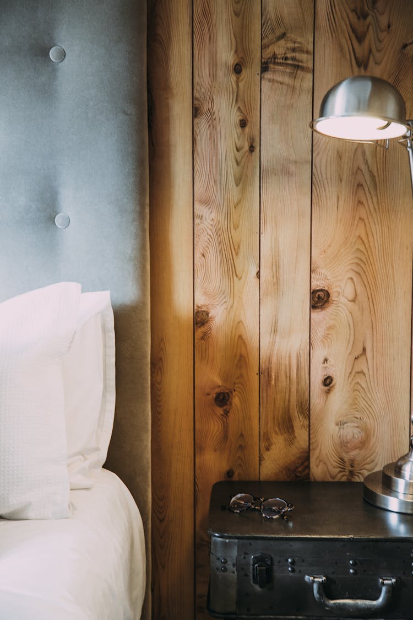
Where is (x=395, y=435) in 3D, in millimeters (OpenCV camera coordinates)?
(530, 353, 1391)

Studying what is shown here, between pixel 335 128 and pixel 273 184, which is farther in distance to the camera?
pixel 273 184

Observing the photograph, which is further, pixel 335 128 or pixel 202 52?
pixel 202 52

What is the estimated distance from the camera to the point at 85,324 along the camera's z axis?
1.19 metres

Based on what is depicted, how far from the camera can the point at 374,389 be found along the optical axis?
4.55 ft

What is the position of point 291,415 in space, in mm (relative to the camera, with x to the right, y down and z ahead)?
(238, 297, 1396)

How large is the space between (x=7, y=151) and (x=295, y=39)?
32.5 inches

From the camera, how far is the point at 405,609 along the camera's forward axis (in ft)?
3.47

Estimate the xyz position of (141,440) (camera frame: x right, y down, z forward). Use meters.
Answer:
(-0.17, 0.34, 1.30)

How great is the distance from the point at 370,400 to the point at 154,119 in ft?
3.25

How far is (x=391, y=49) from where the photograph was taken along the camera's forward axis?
1.33 m

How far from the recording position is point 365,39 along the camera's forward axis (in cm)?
133

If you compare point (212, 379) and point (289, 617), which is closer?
point (289, 617)

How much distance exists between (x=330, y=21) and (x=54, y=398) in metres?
1.20

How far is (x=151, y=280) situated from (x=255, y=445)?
0.55 metres

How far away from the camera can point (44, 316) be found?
1.05 meters

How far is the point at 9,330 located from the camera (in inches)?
39.7

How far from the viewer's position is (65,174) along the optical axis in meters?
1.29

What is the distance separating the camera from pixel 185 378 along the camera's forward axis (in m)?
1.41

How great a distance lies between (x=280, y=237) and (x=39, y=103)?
0.72 meters

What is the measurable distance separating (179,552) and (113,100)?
4.10 feet
